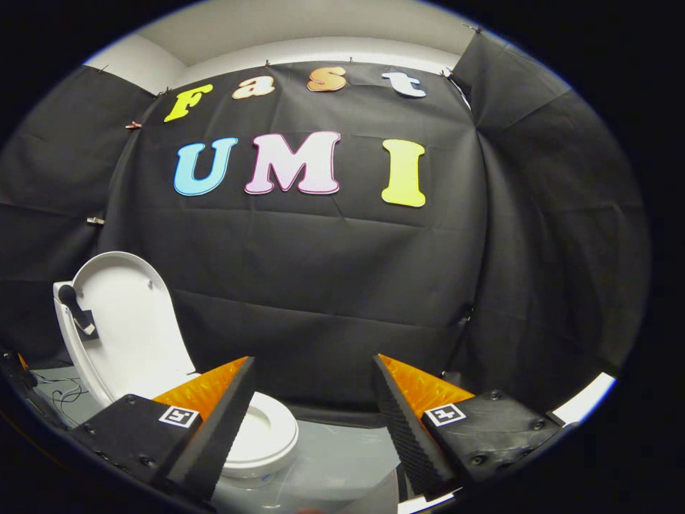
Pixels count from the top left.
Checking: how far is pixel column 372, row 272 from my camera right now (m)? 0.759m or so.
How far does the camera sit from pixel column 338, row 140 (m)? Looks like 0.832m.
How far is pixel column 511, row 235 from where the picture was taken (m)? Its depth is about 0.637m.
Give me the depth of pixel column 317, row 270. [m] It's 0.768m away.
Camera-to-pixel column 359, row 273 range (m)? The depth is 0.760m.
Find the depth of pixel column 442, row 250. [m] Maybe 0.750m.
